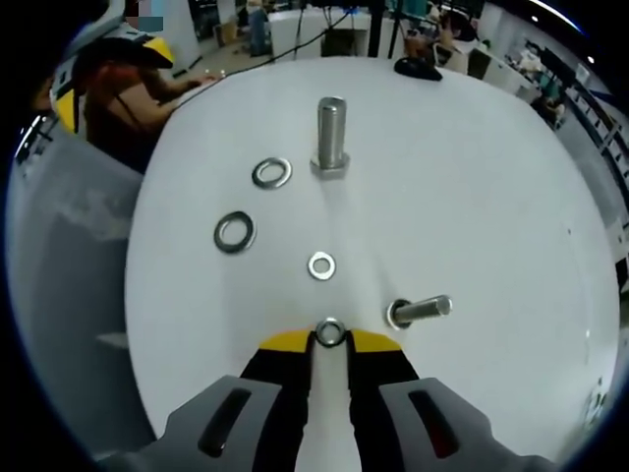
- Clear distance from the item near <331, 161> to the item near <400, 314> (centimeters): 10.5
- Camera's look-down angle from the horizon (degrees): 65
